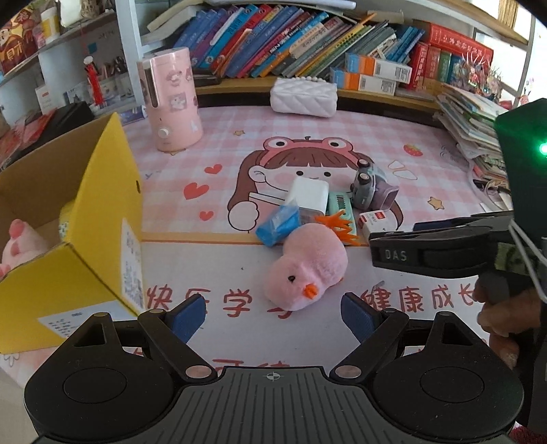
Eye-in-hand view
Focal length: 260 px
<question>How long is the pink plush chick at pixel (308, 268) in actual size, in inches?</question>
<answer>2.9 in.</answer>
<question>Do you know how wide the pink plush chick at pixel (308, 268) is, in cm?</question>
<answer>5.0 cm.</answer>
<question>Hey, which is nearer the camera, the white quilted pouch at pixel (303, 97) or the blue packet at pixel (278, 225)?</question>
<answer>The blue packet.</answer>
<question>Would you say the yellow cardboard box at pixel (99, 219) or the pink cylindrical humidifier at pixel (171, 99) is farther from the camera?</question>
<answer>The pink cylindrical humidifier.</answer>
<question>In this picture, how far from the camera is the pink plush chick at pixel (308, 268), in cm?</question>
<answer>18.3 cm.</answer>
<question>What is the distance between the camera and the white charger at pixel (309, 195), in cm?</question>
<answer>26.0 cm.</answer>
